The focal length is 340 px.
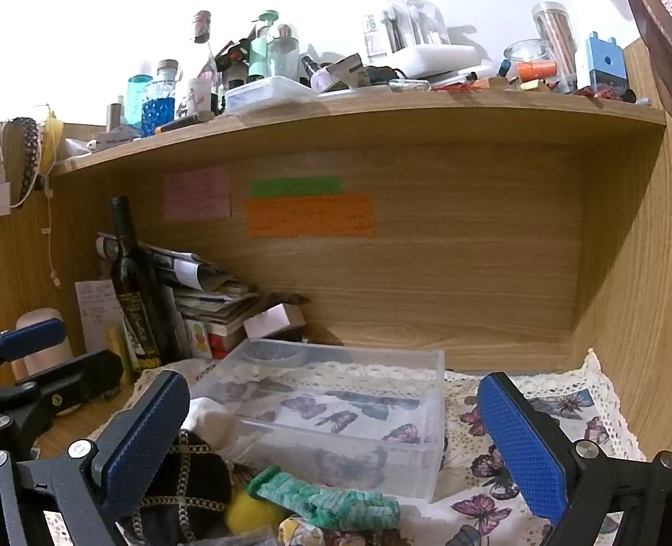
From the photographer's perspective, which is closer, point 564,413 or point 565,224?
point 564,413

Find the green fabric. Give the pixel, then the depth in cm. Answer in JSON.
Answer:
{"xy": [331, 502], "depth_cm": 20.8}

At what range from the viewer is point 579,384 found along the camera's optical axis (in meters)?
0.346

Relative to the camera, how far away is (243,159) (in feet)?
1.711

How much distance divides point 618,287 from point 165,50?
0.853 m

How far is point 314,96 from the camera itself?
0.875 ft

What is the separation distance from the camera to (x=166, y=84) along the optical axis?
344 millimetres

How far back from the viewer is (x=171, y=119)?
347mm

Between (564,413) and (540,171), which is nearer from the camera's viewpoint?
(564,413)

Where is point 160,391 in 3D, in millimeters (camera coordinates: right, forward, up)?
(-54, 90, -36)

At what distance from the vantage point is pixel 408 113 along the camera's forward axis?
26.2 centimetres

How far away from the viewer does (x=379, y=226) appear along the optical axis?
494mm

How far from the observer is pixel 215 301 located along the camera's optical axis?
470 millimetres

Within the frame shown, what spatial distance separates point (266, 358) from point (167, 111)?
0.351 meters

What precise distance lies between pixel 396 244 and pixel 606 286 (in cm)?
30.4

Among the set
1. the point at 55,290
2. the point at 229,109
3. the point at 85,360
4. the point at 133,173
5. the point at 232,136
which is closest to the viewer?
the point at 85,360

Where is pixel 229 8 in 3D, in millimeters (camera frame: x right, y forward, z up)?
(-196, 477, 495)

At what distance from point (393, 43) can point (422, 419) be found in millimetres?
484
